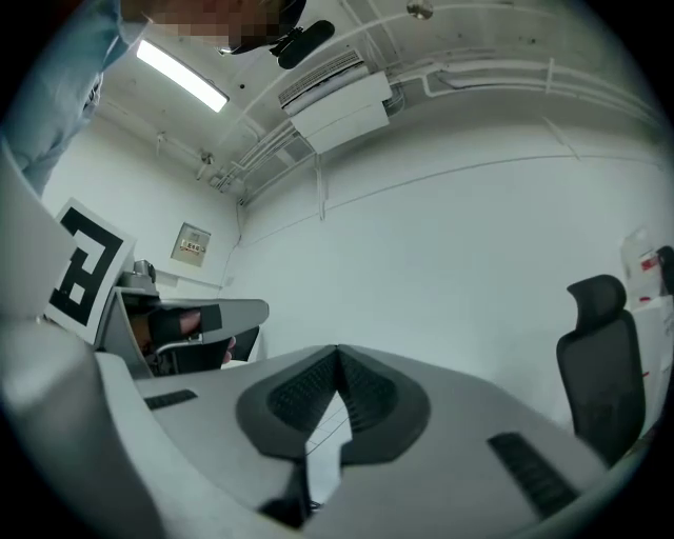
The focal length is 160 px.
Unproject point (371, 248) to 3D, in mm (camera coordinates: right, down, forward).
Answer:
(143, -88, 678)

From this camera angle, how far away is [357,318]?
0.62 metres

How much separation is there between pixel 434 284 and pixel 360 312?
297mm

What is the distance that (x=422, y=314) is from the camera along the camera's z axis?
1.646 ft

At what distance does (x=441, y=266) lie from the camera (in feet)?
1.68

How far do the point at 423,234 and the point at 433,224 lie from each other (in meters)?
0.06

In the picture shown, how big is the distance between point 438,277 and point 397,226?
0.27 metres

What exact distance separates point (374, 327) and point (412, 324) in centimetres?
14.0

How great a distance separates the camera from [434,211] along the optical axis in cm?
57.1

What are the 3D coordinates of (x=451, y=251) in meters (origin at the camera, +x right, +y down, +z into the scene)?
(0.410, -0.066, 0.505)

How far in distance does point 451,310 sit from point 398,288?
0.654 ft

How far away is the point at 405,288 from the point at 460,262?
0.22 m

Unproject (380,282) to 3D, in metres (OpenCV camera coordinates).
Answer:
(0.168, 0.053, 0.616)

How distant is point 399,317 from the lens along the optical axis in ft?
1.77

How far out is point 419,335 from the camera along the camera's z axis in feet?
1.59

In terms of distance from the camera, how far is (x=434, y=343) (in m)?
0.45

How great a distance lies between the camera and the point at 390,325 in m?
0.55

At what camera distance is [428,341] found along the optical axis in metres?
0.46
